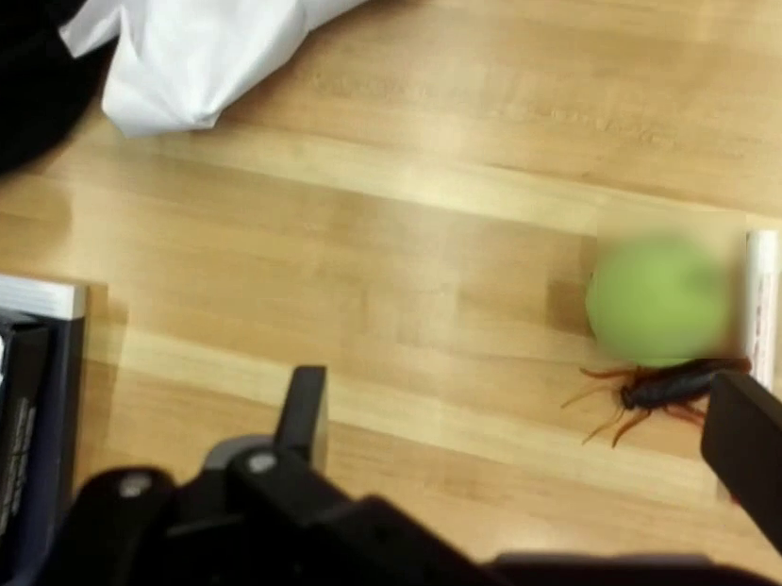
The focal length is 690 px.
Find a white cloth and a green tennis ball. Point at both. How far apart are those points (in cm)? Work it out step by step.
White cloth: at (210, 34), depth ≈ 36.4 cm
Green tennis ball: at (659, 305), depth ≈ 30.3 cm
Offset in the image plane ≈ 25.7 cm
Depth offset = 36.4 − 30.3 = 6.1 cm
Total distance = √(offset in the image plane² + depth offset²) = √(25.7² + 6.1²) = 26.4 cm
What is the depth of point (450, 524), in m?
0.399
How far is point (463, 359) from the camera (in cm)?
38.8
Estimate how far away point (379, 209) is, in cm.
38.9
